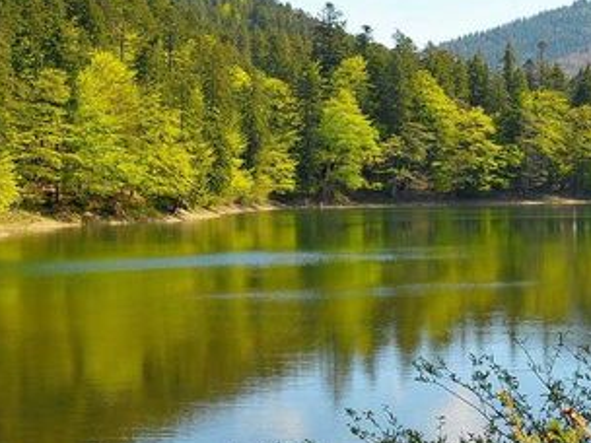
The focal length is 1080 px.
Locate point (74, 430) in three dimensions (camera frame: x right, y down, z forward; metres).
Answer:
(-3.22, 3.05, 15.73)

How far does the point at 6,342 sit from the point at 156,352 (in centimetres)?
341

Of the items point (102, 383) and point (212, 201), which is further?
point (212, 201)

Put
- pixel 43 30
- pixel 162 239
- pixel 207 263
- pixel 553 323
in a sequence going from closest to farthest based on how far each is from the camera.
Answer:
pixel 553 323 → pixel 207 263 → pixel 162 239 → pixel 43 30

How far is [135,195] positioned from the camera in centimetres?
6868

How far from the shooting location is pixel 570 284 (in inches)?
1318

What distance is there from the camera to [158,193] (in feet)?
225

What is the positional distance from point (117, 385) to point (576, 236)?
127ft

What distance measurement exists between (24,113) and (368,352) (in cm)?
4159

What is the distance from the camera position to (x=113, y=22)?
2942 inches

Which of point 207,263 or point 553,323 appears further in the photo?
point 207,263

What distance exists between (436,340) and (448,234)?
3246cm

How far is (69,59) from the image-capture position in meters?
63.9

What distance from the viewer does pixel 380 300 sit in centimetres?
2985

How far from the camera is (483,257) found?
138 ft

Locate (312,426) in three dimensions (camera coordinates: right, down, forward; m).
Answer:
(0.24, 3.01, 16.06)

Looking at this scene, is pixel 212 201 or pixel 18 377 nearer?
pixel 18 377

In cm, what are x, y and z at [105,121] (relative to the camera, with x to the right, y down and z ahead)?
(-1118, -590, 6332)

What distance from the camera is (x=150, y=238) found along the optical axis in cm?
5256

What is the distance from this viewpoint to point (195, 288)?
32.4m

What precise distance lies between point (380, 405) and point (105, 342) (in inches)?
320

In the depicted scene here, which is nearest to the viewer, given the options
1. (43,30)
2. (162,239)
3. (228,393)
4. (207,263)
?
(228,393)

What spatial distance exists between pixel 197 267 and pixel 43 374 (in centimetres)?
1872
